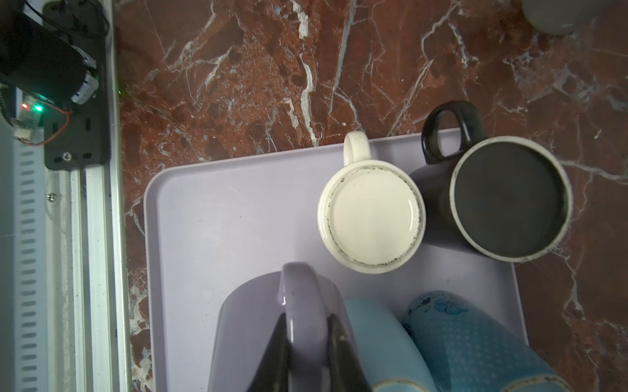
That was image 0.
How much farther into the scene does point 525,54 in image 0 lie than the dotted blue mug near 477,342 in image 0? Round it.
10 cm.
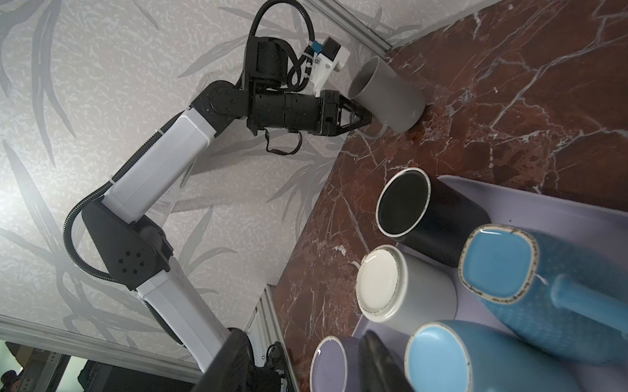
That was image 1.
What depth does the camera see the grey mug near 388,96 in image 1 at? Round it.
The depth is 47 cm.
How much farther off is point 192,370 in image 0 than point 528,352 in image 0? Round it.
Point 192,370 in image 0 sits 9 cm further back.
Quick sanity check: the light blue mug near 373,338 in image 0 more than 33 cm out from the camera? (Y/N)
N
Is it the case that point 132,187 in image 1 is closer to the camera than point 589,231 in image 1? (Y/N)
N
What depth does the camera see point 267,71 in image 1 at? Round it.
Roughly 42 cm.
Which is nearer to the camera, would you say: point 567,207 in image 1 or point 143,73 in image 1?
Point 567,207 in image 1 is nearer.
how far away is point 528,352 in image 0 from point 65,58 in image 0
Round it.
I get 48 cm.
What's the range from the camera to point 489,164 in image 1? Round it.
About 36 cm from the camera.
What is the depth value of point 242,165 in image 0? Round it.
Looks like 25 cm.
